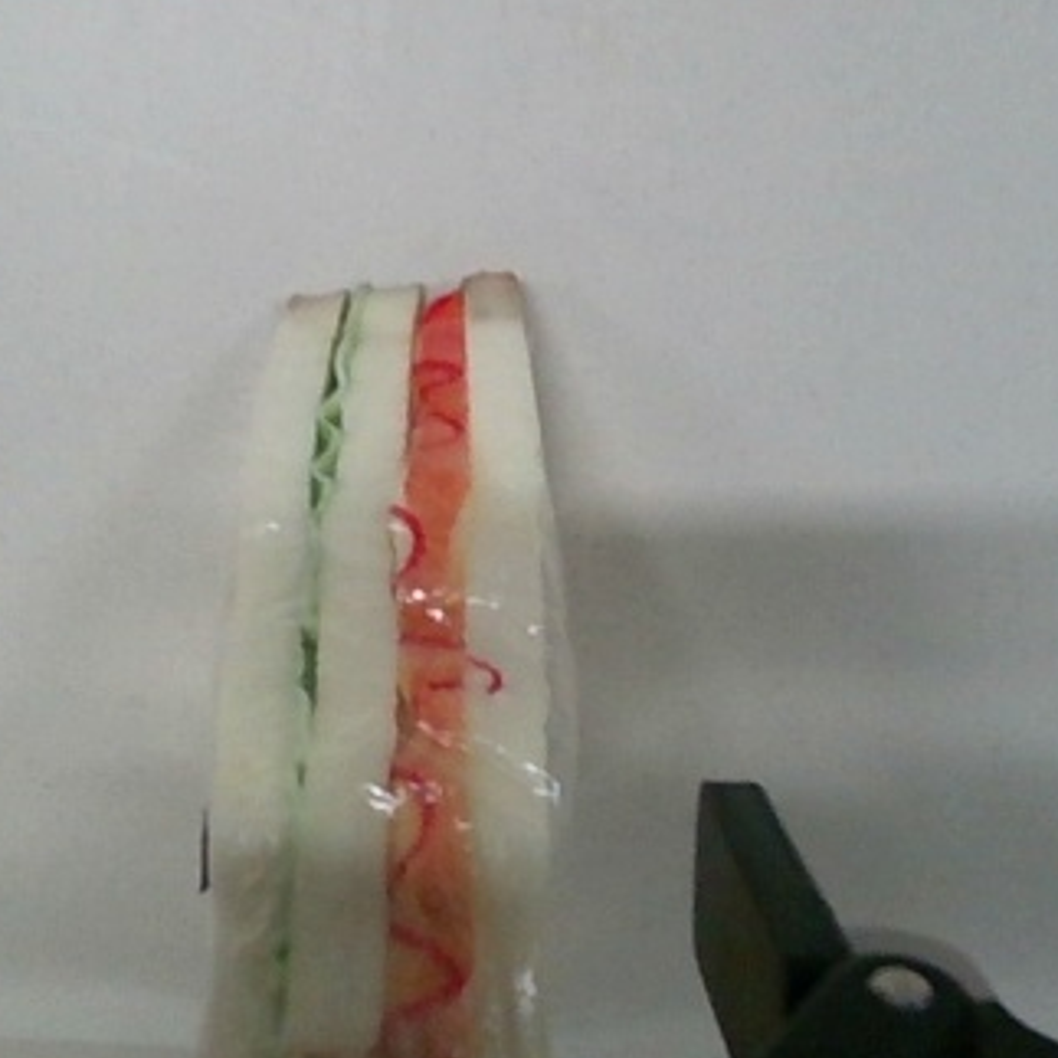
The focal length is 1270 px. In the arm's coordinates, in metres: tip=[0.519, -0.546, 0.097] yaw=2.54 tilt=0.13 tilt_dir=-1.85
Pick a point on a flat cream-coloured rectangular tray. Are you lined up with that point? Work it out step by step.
Flat cream-coloured rectangular tray: at (948, 86)
Spot straight below the gripper: (339, 793)
Offset right in the picture ~ 0.110 m
Offset up in the picture ~ 0.107 m
Picture right, in the arm's axes = (cos(yaw), sin(yaw)) = (cos(2.54), sin(2.54)) = (-0.824, 0.566)
Picture up, in the arm's axes = (-sin(yaw), cos(yaw)) = (-0.566, -0.824)
Move = offset right * picture right + offset up * picture up = 0.110 * (-0.824, 0.566) + 0.107 * (-0.566, -0.824) = (-0.151, -0.026) m
New position = tip + move = (0.519, -0.546) + (-0.151, -0.026) = (0.368, -0.572) m
Distance to move = sqrt((-0.151)**2 + (-0.026)**2) = 0.153 m
Lined up (within 0.02 m)? 0.153 >= 0.02, so no
